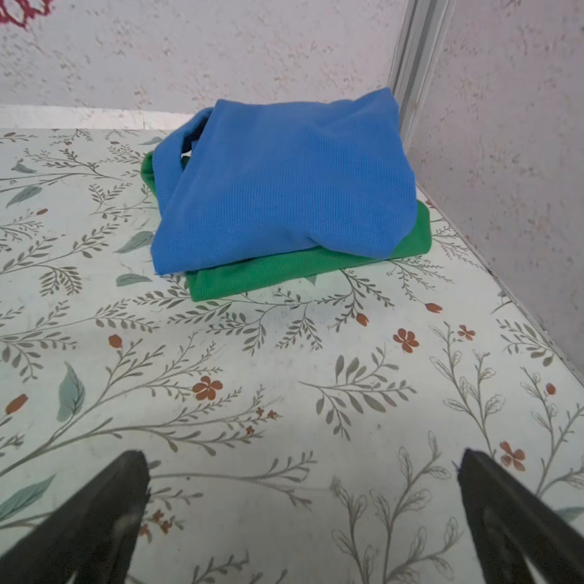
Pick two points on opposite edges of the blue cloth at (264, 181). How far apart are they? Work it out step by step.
True size ≈ 18.7 cm
Edge pixels: (157, 189), (411, 171)
Size in the image = √((411 − 157)² + (189 − 171)²) = 255 px
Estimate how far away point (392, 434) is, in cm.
17.4
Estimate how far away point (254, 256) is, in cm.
21.9
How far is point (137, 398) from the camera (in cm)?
17.4
